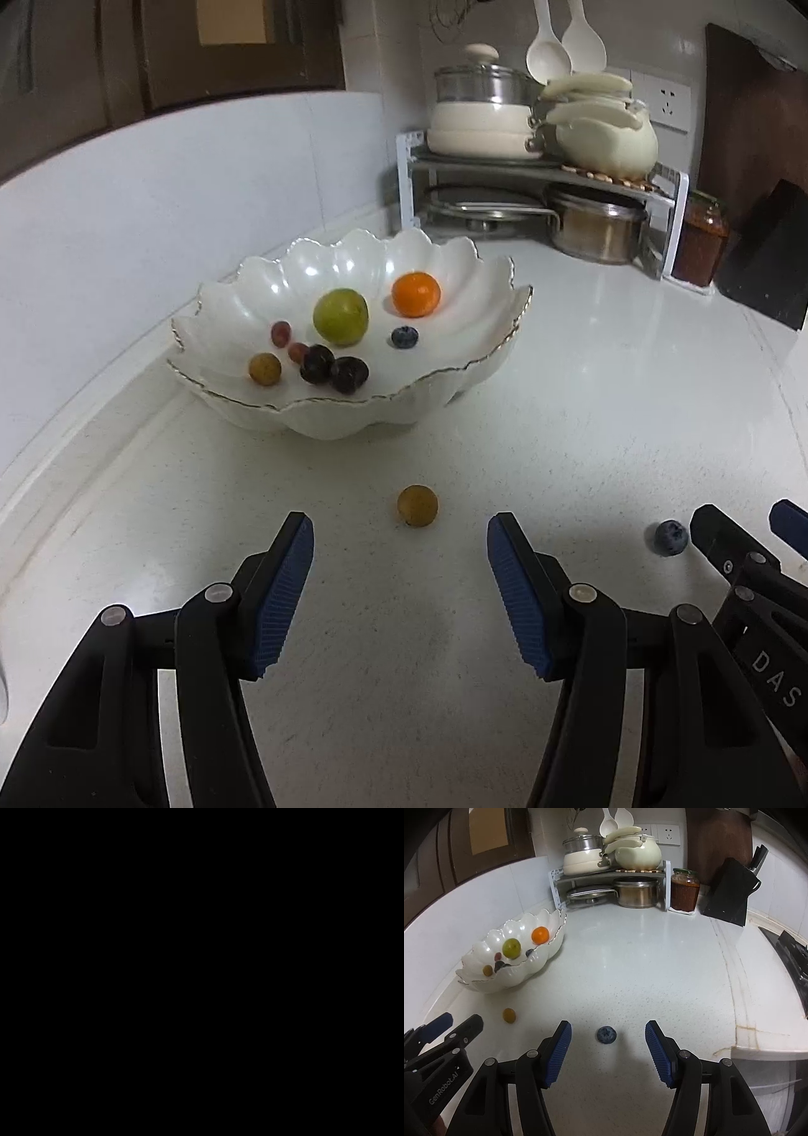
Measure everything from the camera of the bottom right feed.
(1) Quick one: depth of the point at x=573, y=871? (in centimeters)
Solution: approximately 40.7 centimeters
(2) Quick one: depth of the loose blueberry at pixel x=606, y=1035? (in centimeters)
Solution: approximately 16.7 centimeters
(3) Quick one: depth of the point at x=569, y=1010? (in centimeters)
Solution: approximately 21.2 centimeters
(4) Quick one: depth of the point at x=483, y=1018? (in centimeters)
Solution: approximately 21.0 centimeters
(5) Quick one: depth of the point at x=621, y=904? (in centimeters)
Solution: approximately 48.3 centimeters
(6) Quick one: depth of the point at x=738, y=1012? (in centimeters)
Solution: approximately 17.1 centimeters
